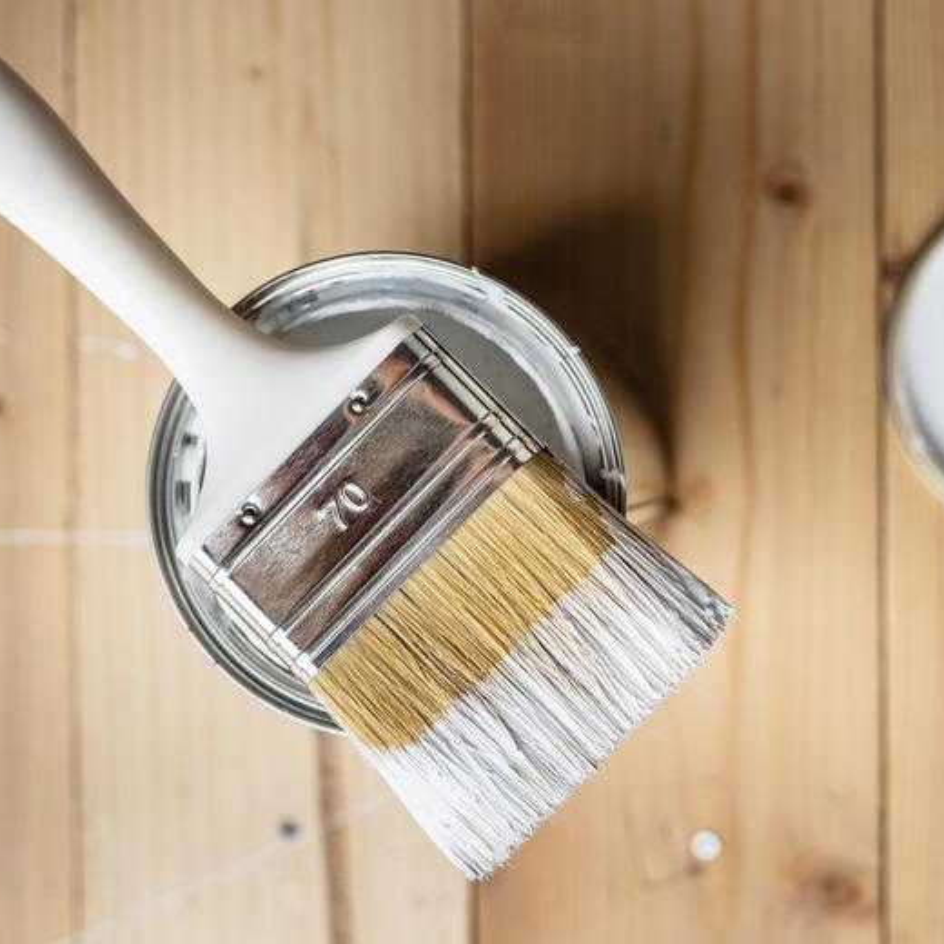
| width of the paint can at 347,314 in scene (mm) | 106 |
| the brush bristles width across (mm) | 74 |
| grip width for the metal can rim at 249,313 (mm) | 107 |
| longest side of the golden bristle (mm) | 71 |
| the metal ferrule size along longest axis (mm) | 69 |
